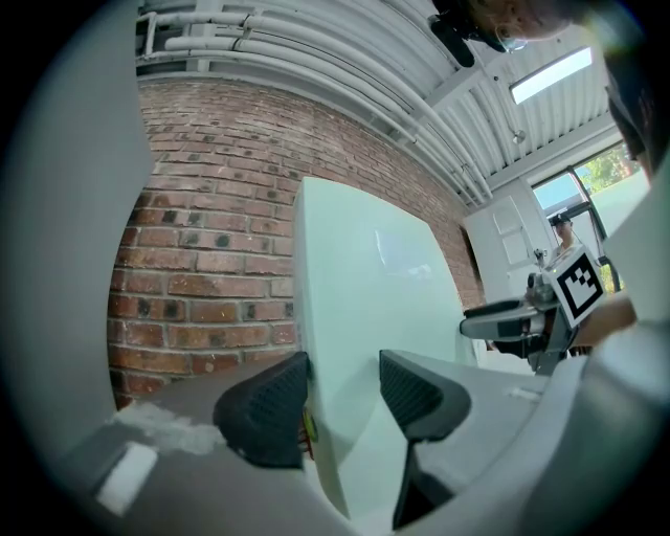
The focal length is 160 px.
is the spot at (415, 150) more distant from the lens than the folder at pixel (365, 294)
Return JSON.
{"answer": true}
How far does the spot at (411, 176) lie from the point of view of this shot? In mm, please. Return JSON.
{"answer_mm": 1078}
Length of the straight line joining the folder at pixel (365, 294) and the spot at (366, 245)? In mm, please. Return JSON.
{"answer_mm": 43}
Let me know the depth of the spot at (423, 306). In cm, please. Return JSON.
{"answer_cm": 13.4}
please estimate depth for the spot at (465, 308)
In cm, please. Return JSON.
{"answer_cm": 92.6}
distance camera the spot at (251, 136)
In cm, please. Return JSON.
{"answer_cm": 46.0}
